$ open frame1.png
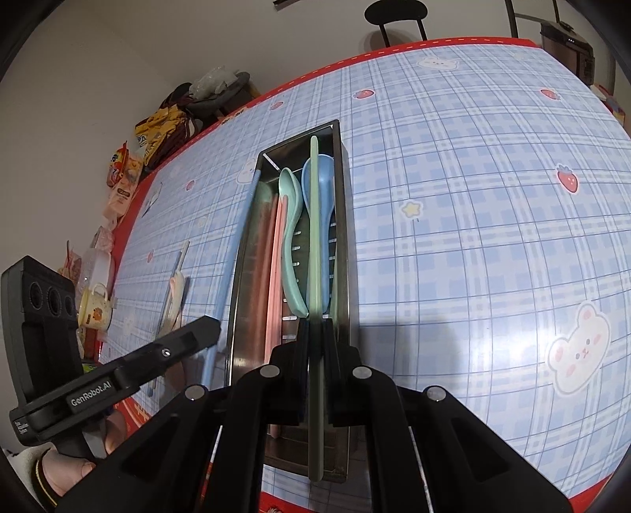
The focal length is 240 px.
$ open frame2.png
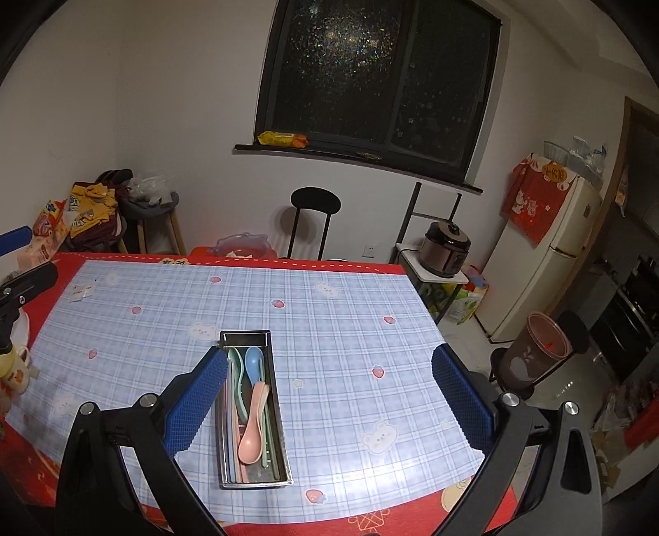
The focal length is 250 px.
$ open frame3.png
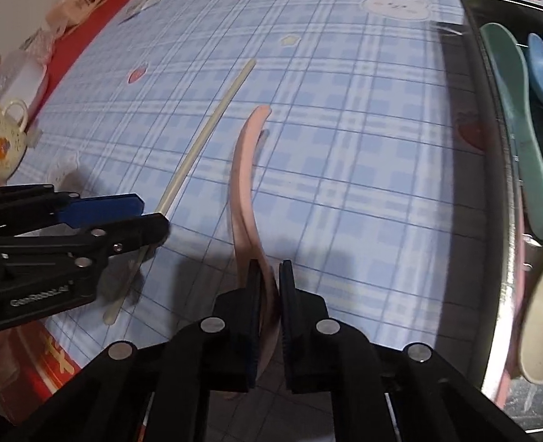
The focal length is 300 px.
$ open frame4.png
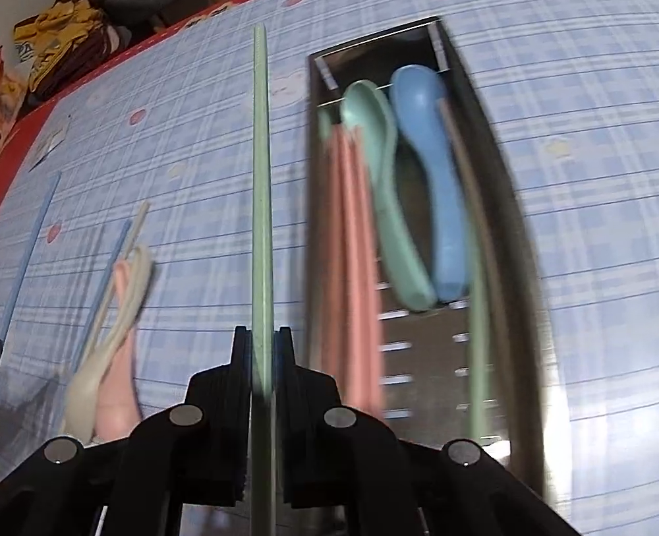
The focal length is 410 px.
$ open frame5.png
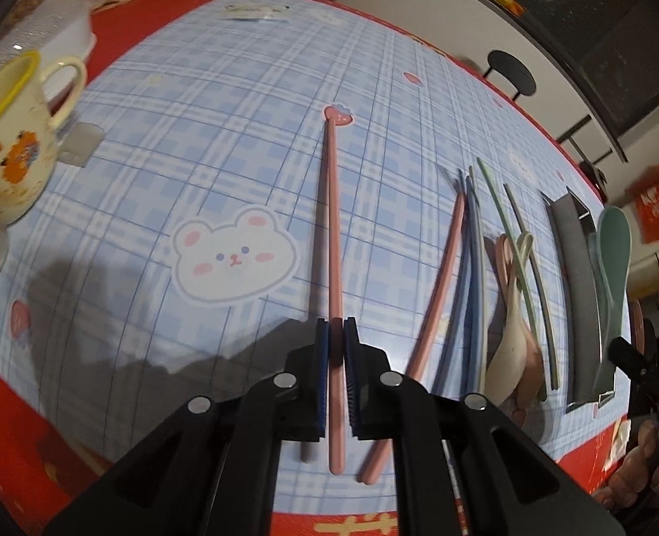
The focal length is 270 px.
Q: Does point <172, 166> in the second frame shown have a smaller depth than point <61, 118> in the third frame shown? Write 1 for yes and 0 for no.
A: 0
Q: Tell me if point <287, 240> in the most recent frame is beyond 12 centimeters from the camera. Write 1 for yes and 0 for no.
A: 1
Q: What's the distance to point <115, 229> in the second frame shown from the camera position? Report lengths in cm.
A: 74.1 centimeters
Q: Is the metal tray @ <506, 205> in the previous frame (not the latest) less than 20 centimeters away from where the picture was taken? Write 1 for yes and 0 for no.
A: 1
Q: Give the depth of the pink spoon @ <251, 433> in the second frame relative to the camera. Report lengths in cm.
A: 32.1 centimeters
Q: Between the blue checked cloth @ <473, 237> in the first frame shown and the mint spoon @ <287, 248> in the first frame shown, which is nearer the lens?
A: The blue checked cloth
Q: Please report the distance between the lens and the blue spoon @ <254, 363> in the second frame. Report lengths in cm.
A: 42.7 centimeters
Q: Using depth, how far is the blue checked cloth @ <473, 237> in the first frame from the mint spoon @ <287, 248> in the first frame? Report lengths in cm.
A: 14.7 centimeters
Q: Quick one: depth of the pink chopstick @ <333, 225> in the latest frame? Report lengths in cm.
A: 15.4 centimeters
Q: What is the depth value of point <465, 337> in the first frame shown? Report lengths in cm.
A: 12.8 centimeters
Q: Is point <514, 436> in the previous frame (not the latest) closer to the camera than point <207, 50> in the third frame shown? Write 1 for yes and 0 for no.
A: 1
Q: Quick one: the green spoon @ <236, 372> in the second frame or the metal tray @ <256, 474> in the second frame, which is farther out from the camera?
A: The green spoon
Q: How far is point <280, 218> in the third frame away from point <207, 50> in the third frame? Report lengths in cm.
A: 19.3 centimeters
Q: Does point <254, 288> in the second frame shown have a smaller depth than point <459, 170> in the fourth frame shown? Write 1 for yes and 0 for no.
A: 0
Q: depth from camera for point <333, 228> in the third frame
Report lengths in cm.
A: 15.3 centimeters
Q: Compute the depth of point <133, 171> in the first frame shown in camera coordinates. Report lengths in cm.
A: 71.0 centimeters
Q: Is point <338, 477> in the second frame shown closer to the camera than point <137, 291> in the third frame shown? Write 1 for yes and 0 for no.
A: 0
